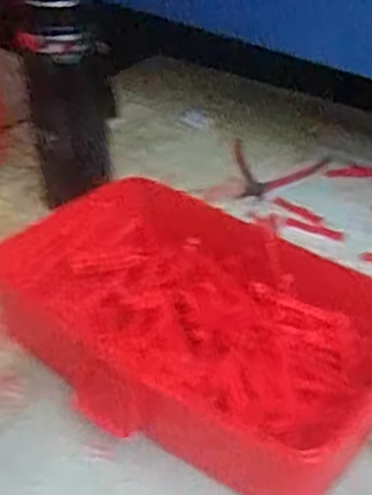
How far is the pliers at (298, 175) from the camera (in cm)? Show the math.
Edge pixels: (232, 145), (326, 166)
True size across the view: about 12.2 cm
Apparent size = sqrt((326 - 232)^2 + (166 - 145)^2) = 96 px
Focal length: about 700 px
Depth = focal length * true size / apparent size = 700 * 12.2 / 96 = 89.0 cm
